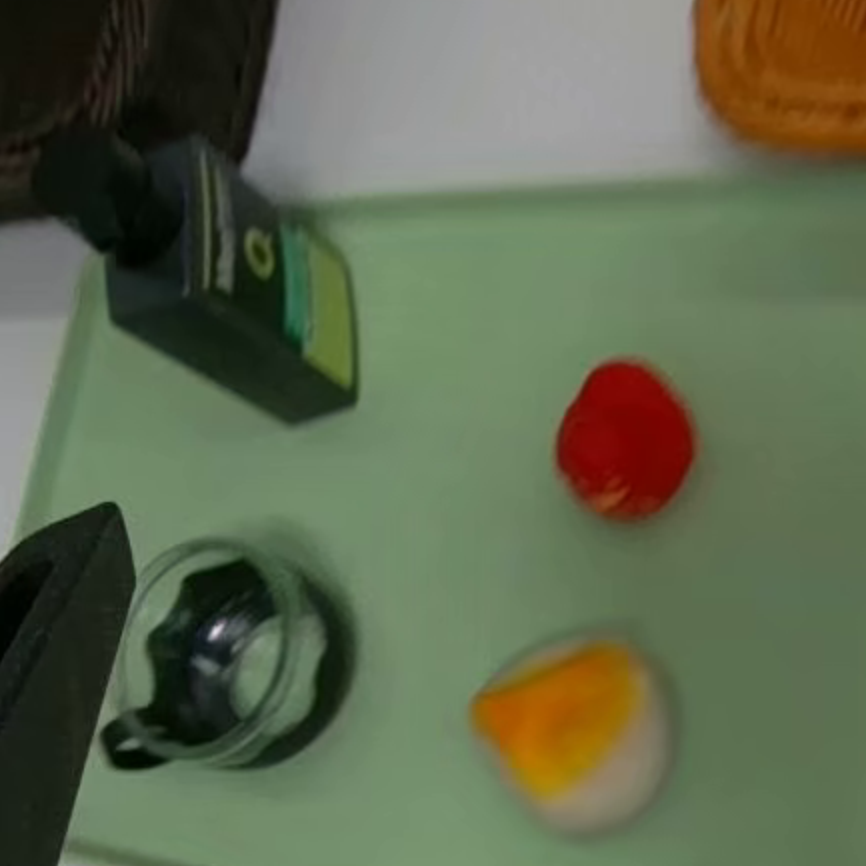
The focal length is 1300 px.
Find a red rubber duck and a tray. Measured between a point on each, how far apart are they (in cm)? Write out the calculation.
Red rubber duck: pixel (621, 445), depth ≈ 40.6 cm
Tray: pixel (807, 289), depth ≈ 43.0 cm
Gap across the image ≈ 8.4 cm
Depth gap = 43.0 − 40.6 = 2.4 cm
Straight-line distance = √(gap across the image² + depth gap²) = √(8.4² + 2.4²) = 8.7 cm
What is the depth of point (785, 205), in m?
0.44
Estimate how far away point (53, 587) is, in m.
0.10
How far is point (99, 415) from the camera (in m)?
0.55
